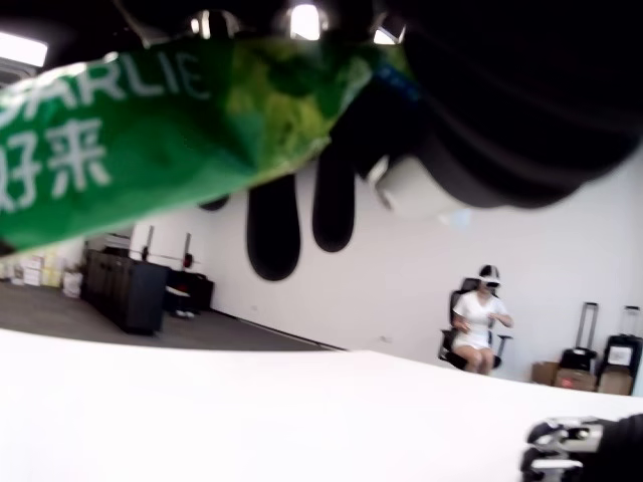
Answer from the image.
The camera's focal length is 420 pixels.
true distance pixel x=468, y=307 to pixel x=455, y=335:
0.25 m
true distance pixel x=485, y=339 to pixel x=483, y=296:
0.35 m
distance camera to pixel x=468, y=307:
3.12 m
camera-to-pixel x=483, y=296 distance:
3.11 m
depth to pixel x=485, y=339:
3.09 m
